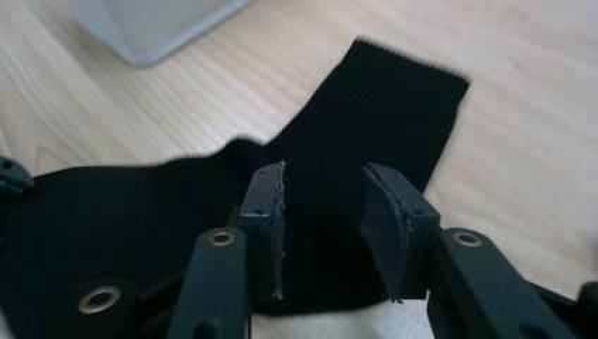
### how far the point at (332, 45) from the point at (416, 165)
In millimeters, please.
102 mm

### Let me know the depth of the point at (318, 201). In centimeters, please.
12.4 cm

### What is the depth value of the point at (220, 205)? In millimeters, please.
126 mm

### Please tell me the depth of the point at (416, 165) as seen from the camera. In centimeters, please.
14.6 cm

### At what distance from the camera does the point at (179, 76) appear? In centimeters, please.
19.2 cm

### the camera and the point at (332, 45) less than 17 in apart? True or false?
true

